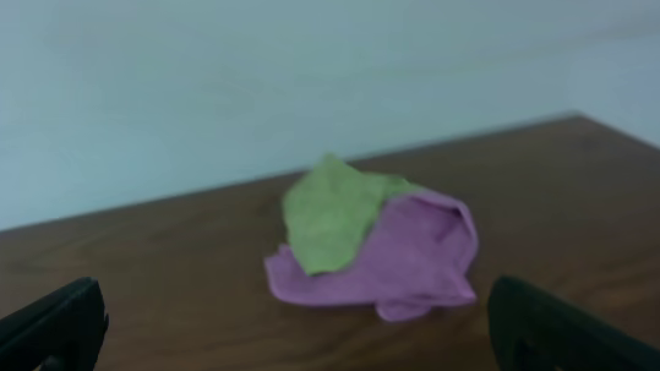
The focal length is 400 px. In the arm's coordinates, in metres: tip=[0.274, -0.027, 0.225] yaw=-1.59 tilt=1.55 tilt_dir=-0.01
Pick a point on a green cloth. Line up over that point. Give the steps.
Green cloth: at (333, 201)
Spot straight below the gripper: below the picture
Offset right in the picture ≈ 0.015 m
Offset up in the picture ≈ 0.336 m
Picture right, in the arm's axes = (cos(yaw), sin(yaw)) = (cos(-1.59), sin(-1.59)) = (-0.019, -1.000)
Picture up, in the arm's axes = (-sin(yaw), cos(yaw)) = (1.000, -0.019)
Move = offset right × picture right + offset up × picture up = 0.015 × (-0.019, -1.000) + 0.336 × (1.000, -0.019) = (0.336, -0.021) m
Target = tip + move = (0.274, -0.027) + (0.336, -0.021) = (0.610, -0.048) m
Distance to move = √(0.336² + (-0.021)²) = 0.337 m
Already lined up (within 0.02 m)? 0.337 ≥ 0.02, so no
